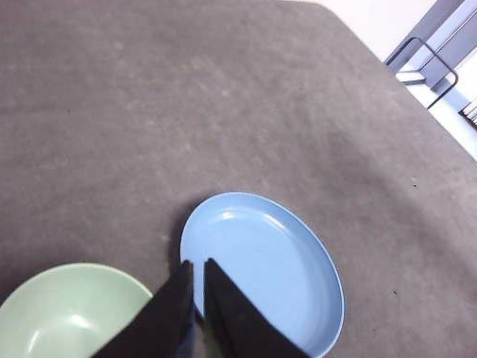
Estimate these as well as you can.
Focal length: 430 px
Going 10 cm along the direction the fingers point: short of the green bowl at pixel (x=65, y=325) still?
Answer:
Yes.
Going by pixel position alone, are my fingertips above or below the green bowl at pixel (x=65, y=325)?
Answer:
The fingertips appear above the green bowl at pixel (x=65, y=325) in the image.
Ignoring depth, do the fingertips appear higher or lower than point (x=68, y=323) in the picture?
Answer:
The fingertips are higher in the picture.
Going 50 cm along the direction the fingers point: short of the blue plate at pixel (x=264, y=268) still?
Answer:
No.
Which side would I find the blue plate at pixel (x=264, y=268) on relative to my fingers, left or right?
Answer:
I'm going with right.
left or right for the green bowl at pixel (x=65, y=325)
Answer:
I'm going with left.
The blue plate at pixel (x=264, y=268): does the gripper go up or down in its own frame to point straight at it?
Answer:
Go down.
